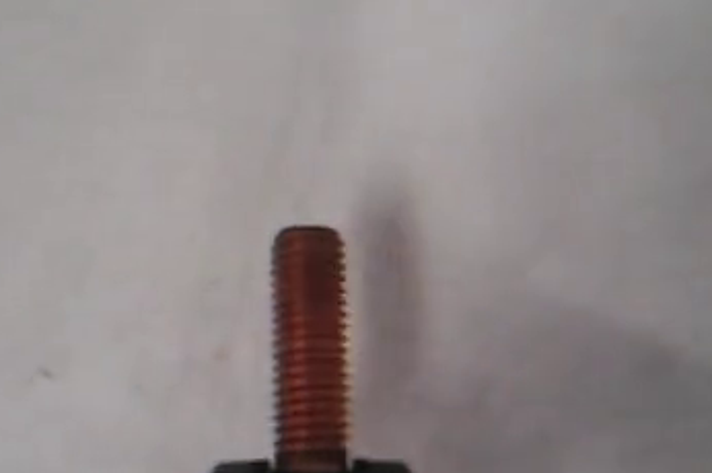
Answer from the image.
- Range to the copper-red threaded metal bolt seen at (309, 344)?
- 117 mm from the camera.
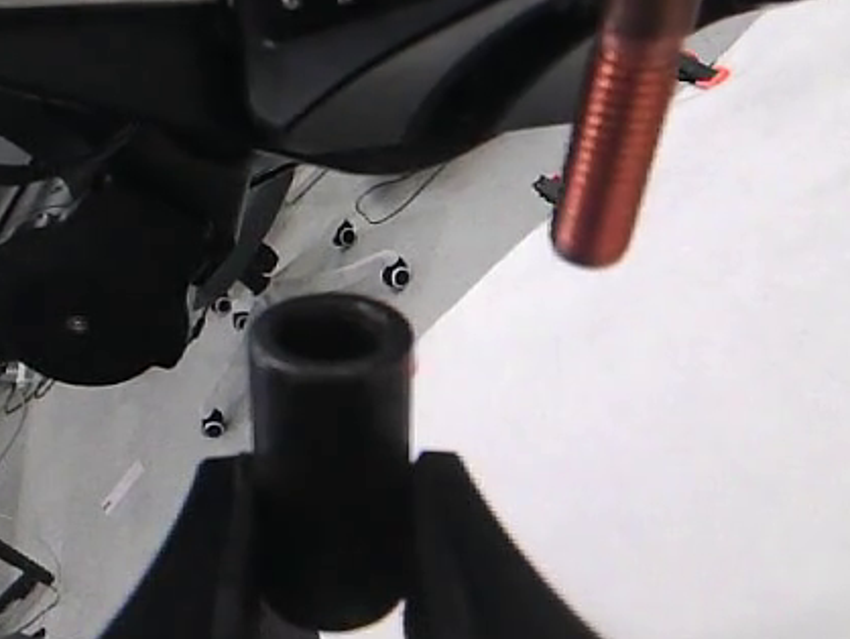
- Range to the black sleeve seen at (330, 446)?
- 100 mm from the camera.
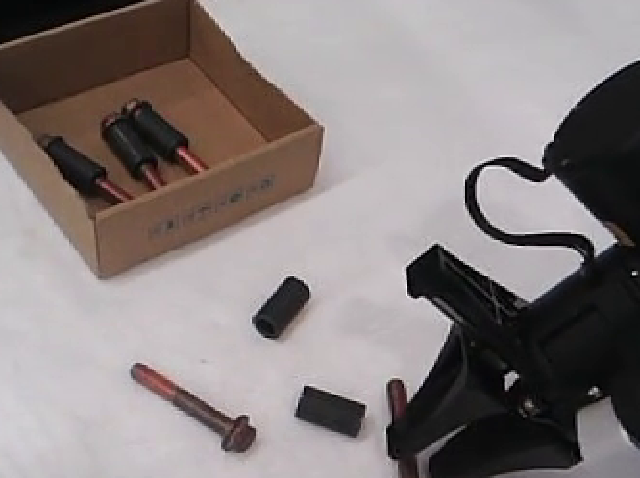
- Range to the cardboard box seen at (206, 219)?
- 552 mm from the camera.
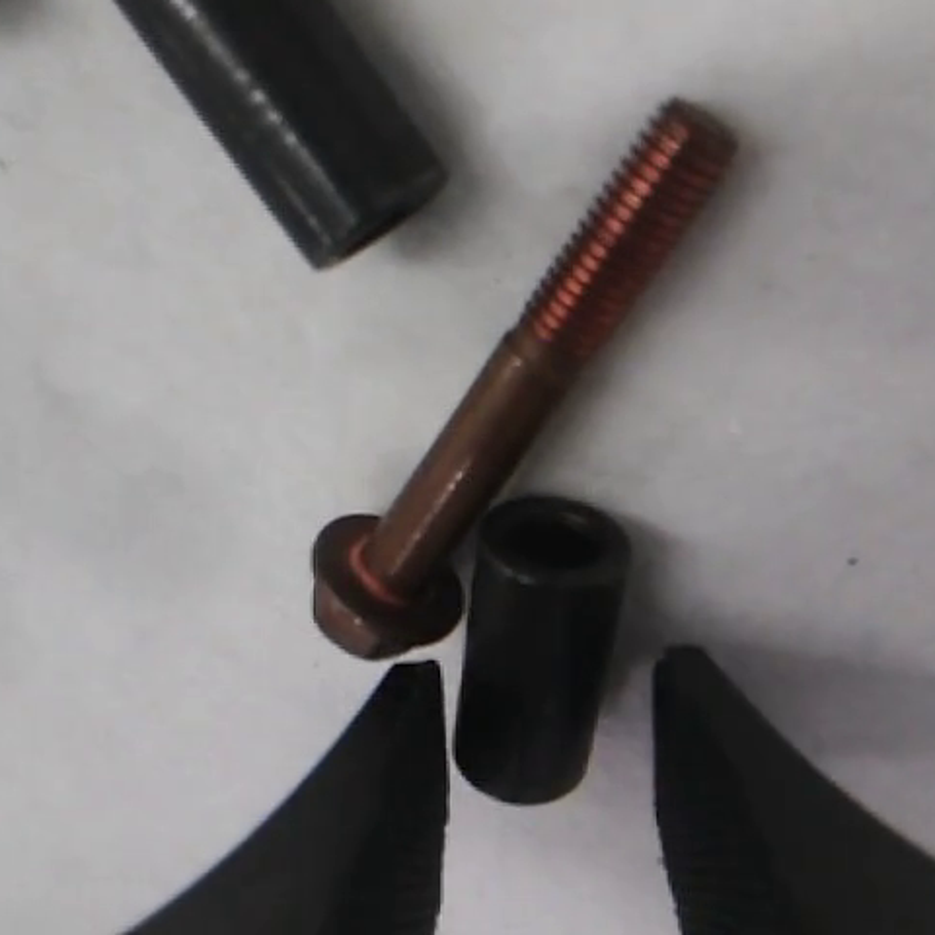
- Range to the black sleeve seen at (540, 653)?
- 103 mm from the camera.
